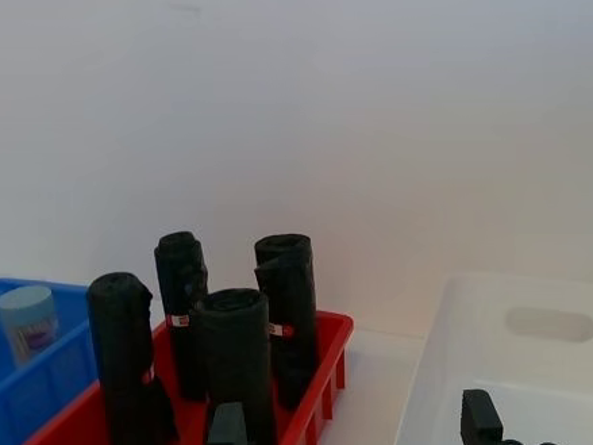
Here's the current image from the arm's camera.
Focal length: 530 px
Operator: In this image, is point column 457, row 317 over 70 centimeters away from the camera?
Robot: no
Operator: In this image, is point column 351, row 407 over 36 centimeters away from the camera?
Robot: yes
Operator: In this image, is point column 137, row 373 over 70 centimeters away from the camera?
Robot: no
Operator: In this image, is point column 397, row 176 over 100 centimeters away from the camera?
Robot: no
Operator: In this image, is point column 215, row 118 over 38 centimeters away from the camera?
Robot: yes
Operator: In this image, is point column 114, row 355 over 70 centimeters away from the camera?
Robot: no
